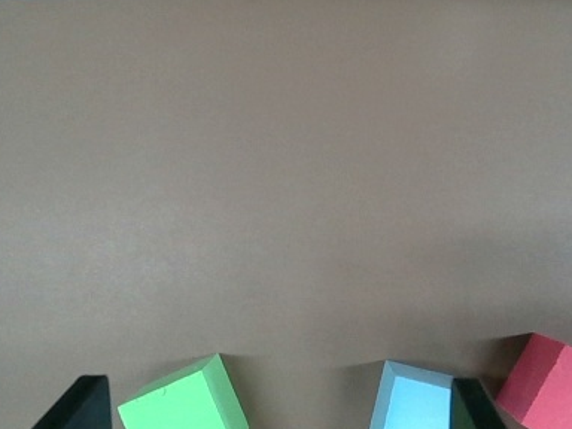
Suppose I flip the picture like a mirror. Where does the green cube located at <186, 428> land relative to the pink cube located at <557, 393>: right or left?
right
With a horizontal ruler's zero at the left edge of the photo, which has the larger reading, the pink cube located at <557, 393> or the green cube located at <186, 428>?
the pink cube
